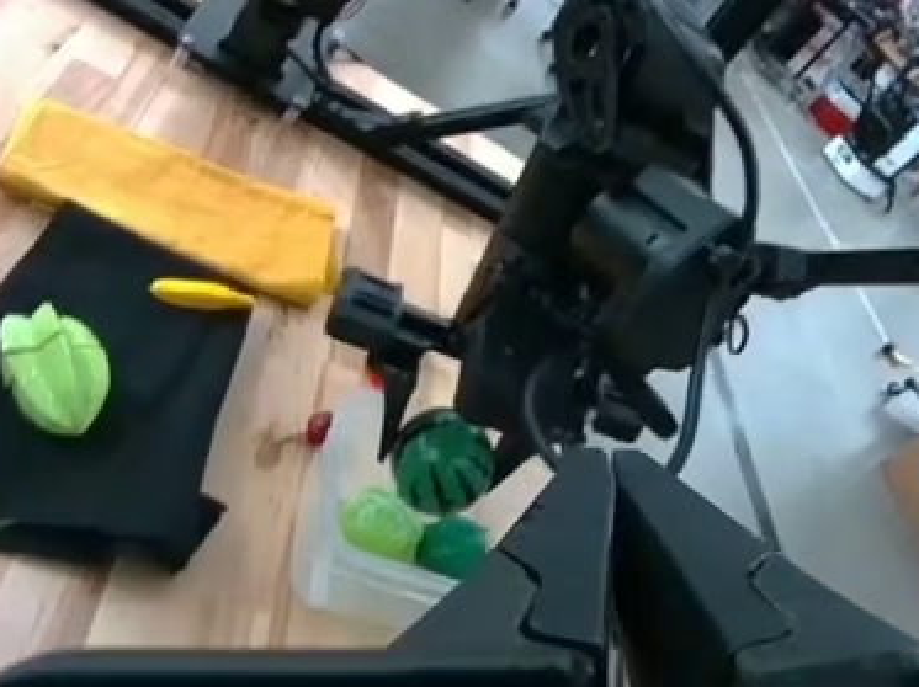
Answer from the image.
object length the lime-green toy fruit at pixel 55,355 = 7.4 cm
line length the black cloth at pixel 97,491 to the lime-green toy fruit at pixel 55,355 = 7.7 cm
